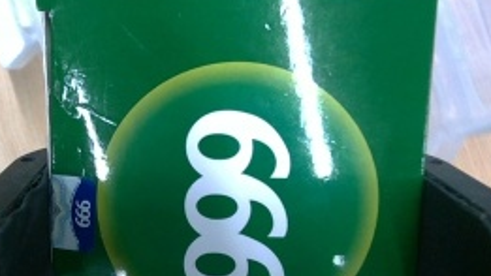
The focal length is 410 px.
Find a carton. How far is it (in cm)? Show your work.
Pixel: (232, 106)
Endpoints: (50, 174), (421, 171)
Size in the image = sqrt((421 - 50)^2 + (174 - 171)^2) = 371 px
Physical size ≈ 7.2 cm
Depth = focal length * physical size / size in the image = 410 * 7.2 / 371 = 8.0 cm
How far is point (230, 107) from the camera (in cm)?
7.7
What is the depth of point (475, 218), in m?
0.067
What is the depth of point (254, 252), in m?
0.080
